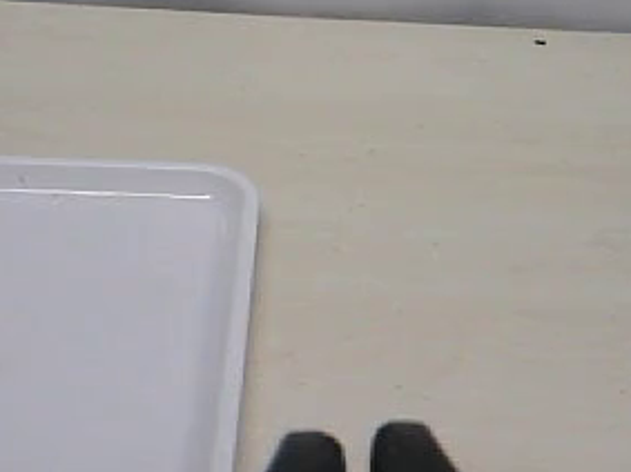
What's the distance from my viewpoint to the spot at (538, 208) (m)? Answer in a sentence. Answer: Relative to the camera, the spot at (538, 208) sits at a depth of 0.521 m.
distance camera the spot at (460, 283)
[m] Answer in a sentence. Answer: The depth of the spot at (460, 283) is 0.469 m.
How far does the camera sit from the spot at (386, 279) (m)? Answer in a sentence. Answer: The spot at (386, 279) appears at a camera distance of 0.470 m.
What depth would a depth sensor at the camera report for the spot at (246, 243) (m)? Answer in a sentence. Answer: Measured from the camera, the spot at (246, 243) is 0.479 m away.
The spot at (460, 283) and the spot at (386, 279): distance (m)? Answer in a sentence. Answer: The spot at (386, 279) lies at a distance from the spot at (460, 283) of about 0.031 m.
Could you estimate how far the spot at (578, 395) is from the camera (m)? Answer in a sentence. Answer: The picture puts the spot at (578, 395) at a depth of 0.412 m.
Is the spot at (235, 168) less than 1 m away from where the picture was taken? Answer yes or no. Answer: Yes
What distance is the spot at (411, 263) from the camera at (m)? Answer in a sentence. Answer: The spot at (411, 263) has a depth from the camera of 0.481 m.
